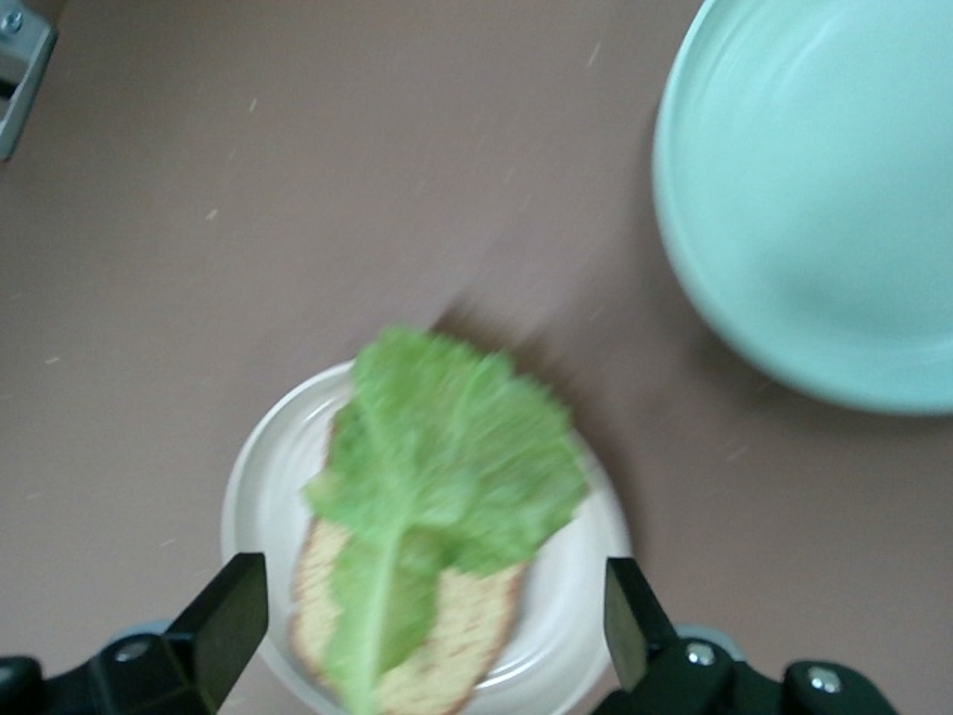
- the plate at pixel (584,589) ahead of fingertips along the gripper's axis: 9.9 cm
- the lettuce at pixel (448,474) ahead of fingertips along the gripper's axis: 8.2 cm
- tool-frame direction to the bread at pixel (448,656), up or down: down
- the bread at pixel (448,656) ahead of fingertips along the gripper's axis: 10.3 cm
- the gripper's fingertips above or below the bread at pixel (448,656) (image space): above
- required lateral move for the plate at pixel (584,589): right
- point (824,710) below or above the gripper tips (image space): below
